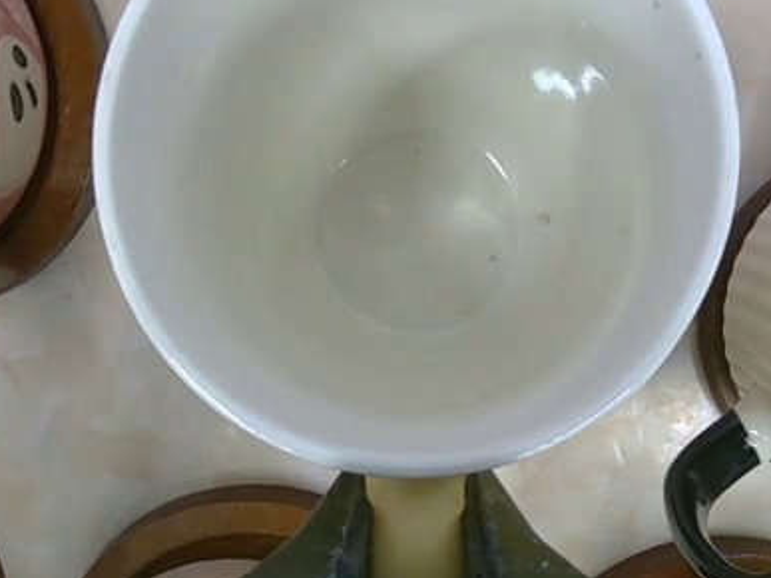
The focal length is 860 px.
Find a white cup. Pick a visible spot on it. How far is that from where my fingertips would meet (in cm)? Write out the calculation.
Where the fingertips would meet: at (420, 479), depth ~ 14.9 cm
White cup: at (421, 132), depth ~ 15.3 cm
Forward = object depth - fingertip depth = 15.3 - 14.9 = 0.4 cm
Right of the fingertips ~ 0.0 cm
Down from the fingertips ~ -6.1 cm
Total distance = sqrt(forward**2 + right**2 + down**2) = sqrt(0.4**2 + 0.0**2 + (-6.1)**2) = 6.1 cm
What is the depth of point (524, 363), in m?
0.13
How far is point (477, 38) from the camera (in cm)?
13.1
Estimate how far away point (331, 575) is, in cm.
9.3
